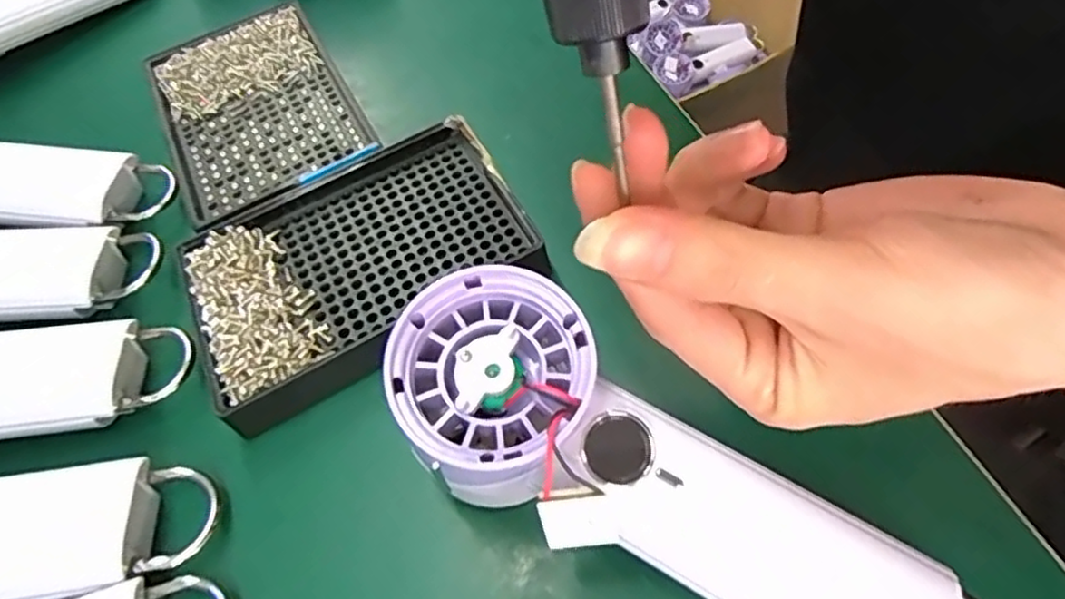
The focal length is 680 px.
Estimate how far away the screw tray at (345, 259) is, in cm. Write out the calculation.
Edges: (201, 349), (505, 182)
Physical span ≈ 14.7 cm
Apparent span = sqrt((505 - 201)^2 + (349 - 182)^2) = 347 px
Distance = focal length * physical span / apparent span = 680 * 14.7 / 347 = 28.8 cm
